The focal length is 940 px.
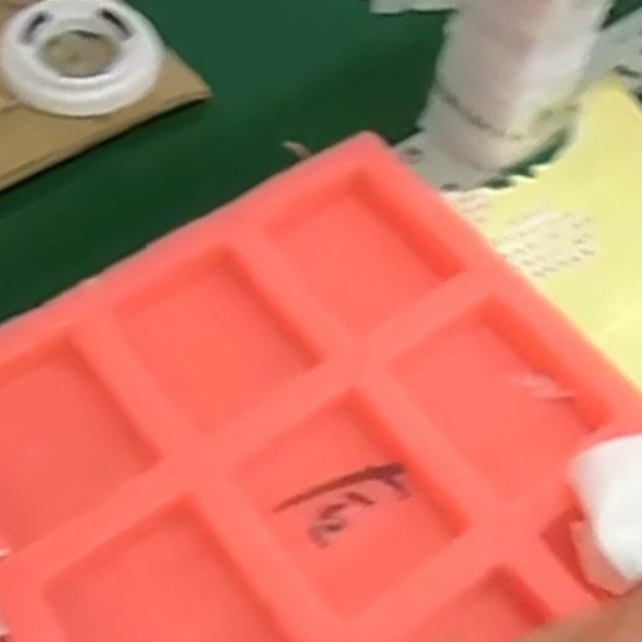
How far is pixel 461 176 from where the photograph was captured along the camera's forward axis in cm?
43.1

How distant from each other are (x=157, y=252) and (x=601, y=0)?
202 millimetres

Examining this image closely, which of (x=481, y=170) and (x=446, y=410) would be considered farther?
(x=481, y=170)

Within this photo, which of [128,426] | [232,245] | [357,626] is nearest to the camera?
[357,626]

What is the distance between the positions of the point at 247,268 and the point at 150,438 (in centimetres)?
7.8

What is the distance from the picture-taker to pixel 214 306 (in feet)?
1.144

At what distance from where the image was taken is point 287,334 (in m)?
0.347

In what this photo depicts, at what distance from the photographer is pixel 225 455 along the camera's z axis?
0.317 meters

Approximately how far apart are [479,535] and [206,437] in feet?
0.318

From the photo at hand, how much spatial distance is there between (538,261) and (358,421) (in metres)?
0.126

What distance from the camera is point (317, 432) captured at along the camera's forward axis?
331 mm

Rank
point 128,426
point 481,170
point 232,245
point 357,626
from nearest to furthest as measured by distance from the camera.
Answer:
1. point 357,626
2. point 128,426
3. point 232,245
4. point 481,170

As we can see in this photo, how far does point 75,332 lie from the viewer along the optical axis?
33.8cm

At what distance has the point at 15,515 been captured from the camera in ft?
0.987

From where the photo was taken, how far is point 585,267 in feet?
1.345

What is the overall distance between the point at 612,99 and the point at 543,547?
24.0 centimetres

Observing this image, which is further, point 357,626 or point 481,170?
point 481,170

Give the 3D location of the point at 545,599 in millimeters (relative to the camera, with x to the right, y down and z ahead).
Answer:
(71, 88, 297)

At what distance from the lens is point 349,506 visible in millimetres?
322

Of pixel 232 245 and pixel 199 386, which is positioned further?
pixel 232 245

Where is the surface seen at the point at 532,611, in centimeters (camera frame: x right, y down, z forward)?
(6.7, 9.2, 29.4)

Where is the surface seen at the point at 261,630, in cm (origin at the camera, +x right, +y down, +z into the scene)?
(-1.8, 9.6, 28.7)

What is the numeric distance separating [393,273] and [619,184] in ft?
0.430
